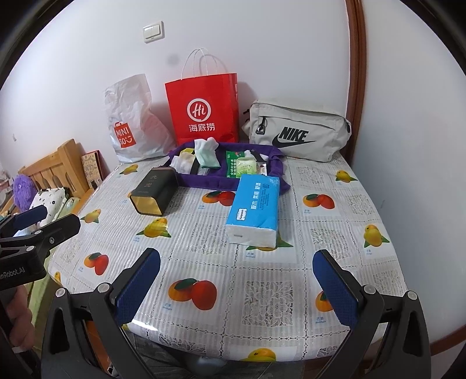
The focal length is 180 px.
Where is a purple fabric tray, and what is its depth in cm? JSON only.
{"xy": [215, 179], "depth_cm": 44.4}
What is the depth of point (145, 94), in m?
0.476
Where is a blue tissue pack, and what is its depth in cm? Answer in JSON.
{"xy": [253, 217], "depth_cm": 30.7}
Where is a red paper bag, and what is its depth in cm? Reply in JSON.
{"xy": [203, 104], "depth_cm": 52.8}
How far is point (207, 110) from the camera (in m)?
0.543
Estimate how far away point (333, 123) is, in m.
0.497
